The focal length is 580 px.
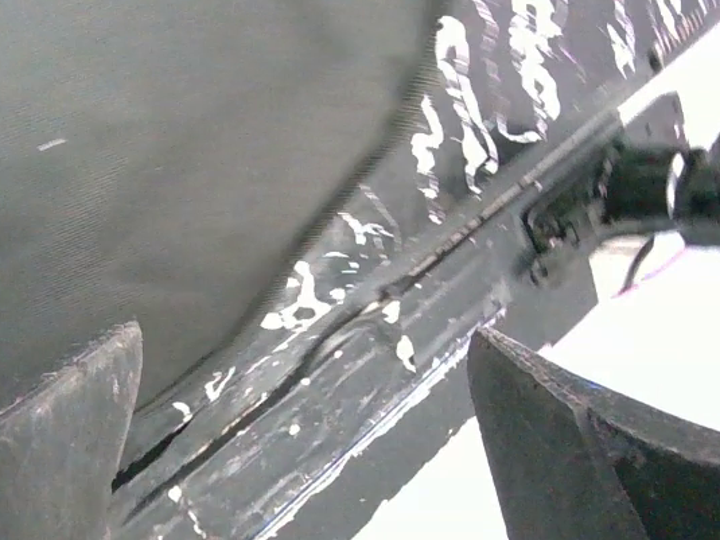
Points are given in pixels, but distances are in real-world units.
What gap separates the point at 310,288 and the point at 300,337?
3.0cm

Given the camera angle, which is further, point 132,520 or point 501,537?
point 501,537

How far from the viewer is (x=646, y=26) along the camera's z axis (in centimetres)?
47.8

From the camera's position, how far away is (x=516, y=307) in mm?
445

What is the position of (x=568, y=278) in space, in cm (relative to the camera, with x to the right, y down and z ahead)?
(16.3, 0.6, 47.3)

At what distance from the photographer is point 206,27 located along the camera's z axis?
0.714 feet

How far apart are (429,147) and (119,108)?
0.692 feet

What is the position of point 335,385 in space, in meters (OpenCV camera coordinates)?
(-0.016, 0.072, 0.365)

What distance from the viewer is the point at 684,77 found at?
20.40 inches

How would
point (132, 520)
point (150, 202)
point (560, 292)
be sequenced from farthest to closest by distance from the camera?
point (560, 292)
point (132, 520)
point (150, 202)

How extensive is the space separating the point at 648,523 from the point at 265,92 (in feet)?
0.654

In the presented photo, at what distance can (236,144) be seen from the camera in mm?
228

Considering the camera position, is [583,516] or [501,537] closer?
[583,516]

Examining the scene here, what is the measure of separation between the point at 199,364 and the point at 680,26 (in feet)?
1.608

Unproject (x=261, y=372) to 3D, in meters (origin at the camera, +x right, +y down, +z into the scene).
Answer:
(-0.057, 0.059, 0.333)

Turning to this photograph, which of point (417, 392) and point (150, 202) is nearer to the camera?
point (150, 202)

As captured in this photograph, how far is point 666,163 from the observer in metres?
0.424

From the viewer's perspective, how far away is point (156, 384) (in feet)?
0.776

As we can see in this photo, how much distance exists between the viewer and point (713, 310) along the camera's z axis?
612 mm

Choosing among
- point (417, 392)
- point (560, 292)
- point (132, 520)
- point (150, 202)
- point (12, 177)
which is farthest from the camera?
point (560, 292)

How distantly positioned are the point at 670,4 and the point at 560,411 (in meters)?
0.511

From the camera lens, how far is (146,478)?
0.996ft

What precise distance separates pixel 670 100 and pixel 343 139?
39.3cm
